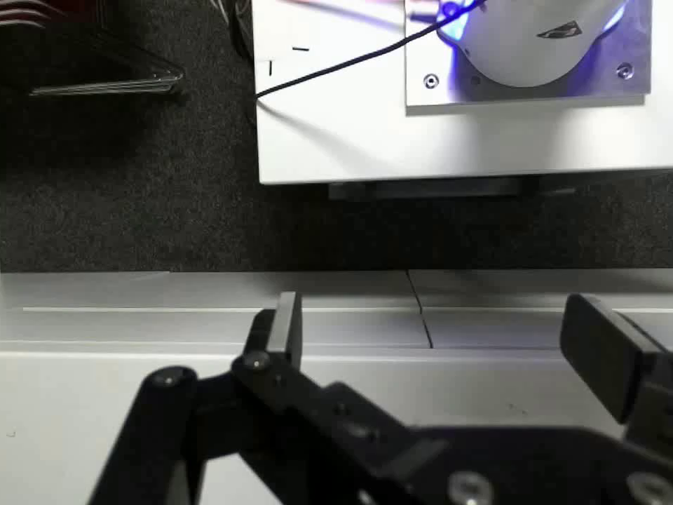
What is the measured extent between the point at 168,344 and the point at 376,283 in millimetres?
516

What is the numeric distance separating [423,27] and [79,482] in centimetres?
58.1

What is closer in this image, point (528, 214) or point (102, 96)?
point (528, 214)

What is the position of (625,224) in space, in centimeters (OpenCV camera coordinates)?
(76.5, -7.3, 127.1)

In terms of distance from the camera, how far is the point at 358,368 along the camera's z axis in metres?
0.420

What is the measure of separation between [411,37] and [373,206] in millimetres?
878

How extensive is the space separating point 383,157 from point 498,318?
9.15 inches

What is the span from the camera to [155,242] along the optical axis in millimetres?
1440

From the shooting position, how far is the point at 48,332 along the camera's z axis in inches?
20.89

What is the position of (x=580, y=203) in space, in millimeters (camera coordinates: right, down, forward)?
(650, -132, 1278)

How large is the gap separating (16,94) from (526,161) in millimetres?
1576

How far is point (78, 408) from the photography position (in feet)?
1.495

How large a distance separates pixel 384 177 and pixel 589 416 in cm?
31.4

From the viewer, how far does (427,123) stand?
54.5 cm

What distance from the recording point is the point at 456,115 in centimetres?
54.0

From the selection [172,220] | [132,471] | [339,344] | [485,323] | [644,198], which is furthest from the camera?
[172,220]

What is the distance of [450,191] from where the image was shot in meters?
1.241

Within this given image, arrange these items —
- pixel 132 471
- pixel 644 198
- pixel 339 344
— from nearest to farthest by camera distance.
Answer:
pixel 132 471 → pixel 339 344 → pixel 644 198

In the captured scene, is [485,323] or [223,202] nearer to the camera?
[485,323]

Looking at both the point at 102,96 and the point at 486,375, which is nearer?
the point at 486,375

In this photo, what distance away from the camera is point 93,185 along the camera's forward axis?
4.789 feet

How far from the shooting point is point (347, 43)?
1.807 feet

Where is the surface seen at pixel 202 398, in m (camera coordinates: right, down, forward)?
(-0.031, 0.034, 0.110)
